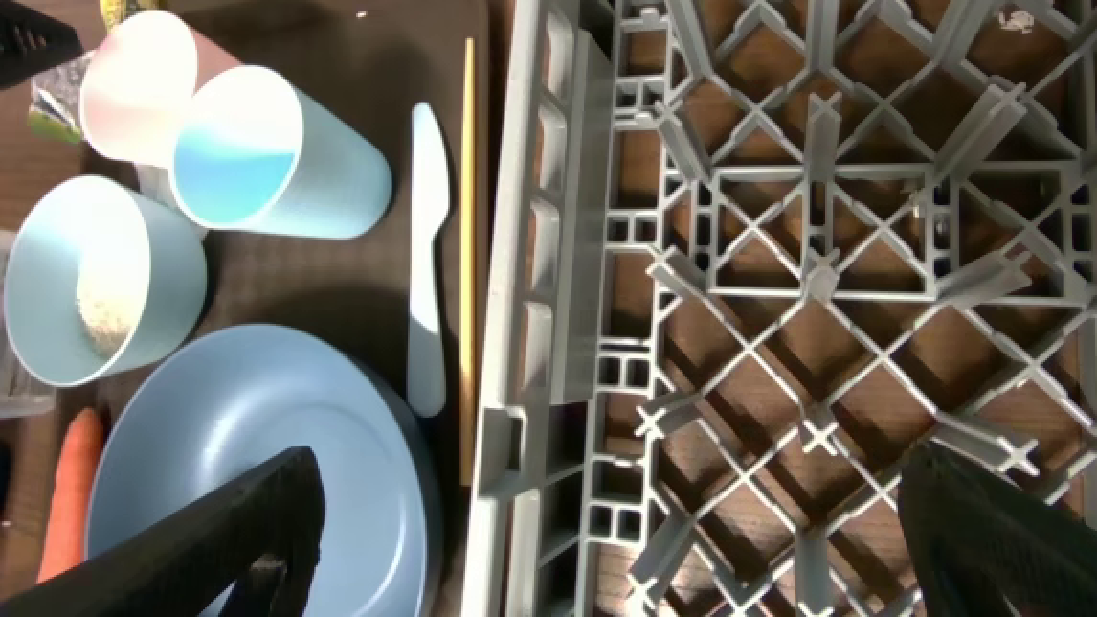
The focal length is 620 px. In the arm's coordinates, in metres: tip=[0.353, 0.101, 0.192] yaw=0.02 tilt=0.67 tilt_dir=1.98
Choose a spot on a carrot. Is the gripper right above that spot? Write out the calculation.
Carrot: pixel (83, 437)
Spot straight below the gripper: (734, 421)
Offset right in the image ≈ -0.389 m
Offset up in the image ≈ -0.018 m
Image right, in the arm's axes = (cos(yaw), sin(yaw)) = (cos(0.02), sin(0.02)) = (1.000, 0.020)
Image up, in the arm's axes = (-sin(yaw), cos(yaw)) = (-0.020, 1.000)
Move = offset right × image right + offset up × image up = -0.389 × (1.000, 0.020) + (-0.018) × (-0.020, 1.000) = (-0.389, -0.026) m
Goal = tip + move = (0.353, 0.101) + (-0.389, -0.026) = (-0.036, 0.075) m
Distance to move = √((-0.389)² + (-0.026)²) = 0.390 m
Lined up (within 0.02 m)? 0.390 ≥ 0.02, so no
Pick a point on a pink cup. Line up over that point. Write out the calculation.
Pink cup: pixel (159, 60)
Spot straight below the gripper: (734, 421)
Offset right in the image ≈ -0.280 m
Offset up in the image ≈ 0.180 m
Image right, in the arm's axes = (cos(yaw), sin(yaw)) = (cos(0.02), sin(0.02)) = (1.000, 0.020)
Image up, in the arm's axes = (-sin(yaw), cos(yaw)) = (-0.020, 1.000)
Move = offset right × image right + offset up × image up = -0.280 × (1.000, 0.020) + 0.180 × (-0.020, 1.000) = (-0.284, 0.174) m
Goal = tip + move = (0.353, 0.101) + (-0.284, 0.174) = (0.069, 0.275) m
Distance to move = √((-0.284)² + 0.174²) = 0.333 m
Already lined up (within 0.02 m)? 0.333 ≥ 0.02, so no
